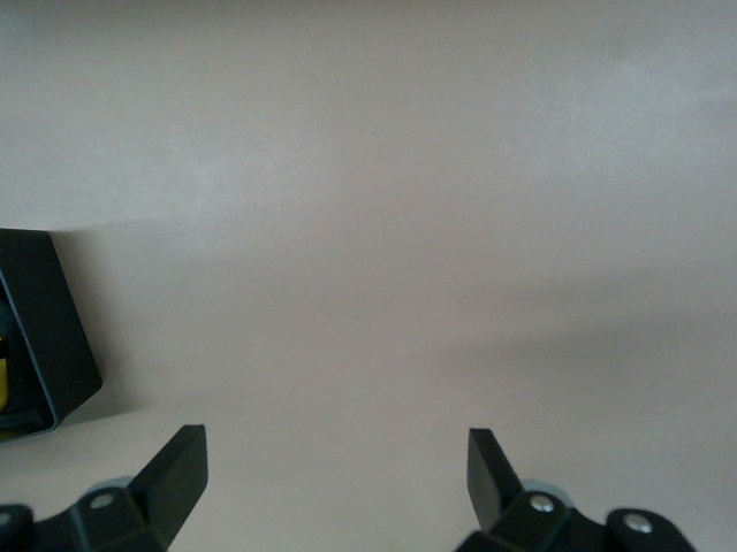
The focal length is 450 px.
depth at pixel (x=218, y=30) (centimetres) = 53
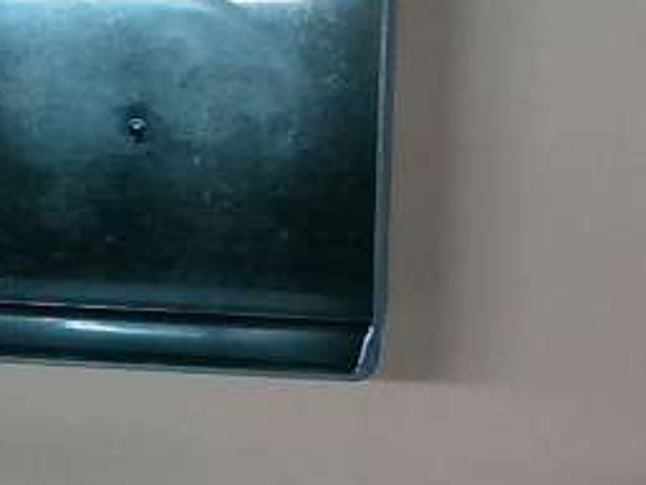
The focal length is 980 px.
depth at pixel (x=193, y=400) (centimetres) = 63
